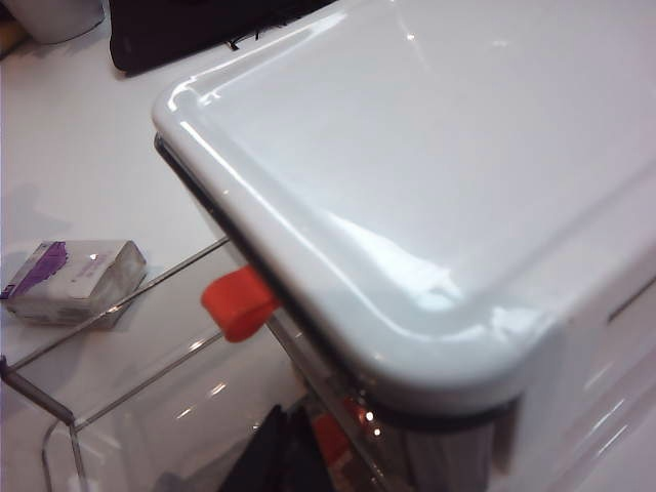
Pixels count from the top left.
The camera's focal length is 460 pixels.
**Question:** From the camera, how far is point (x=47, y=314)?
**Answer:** Roughly 11.6 inches.

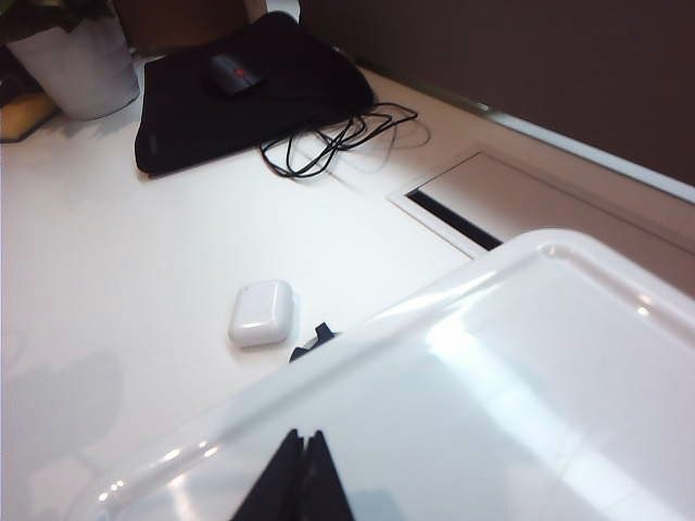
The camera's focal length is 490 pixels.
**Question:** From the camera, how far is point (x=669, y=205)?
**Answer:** Roughly 14.8 inches.

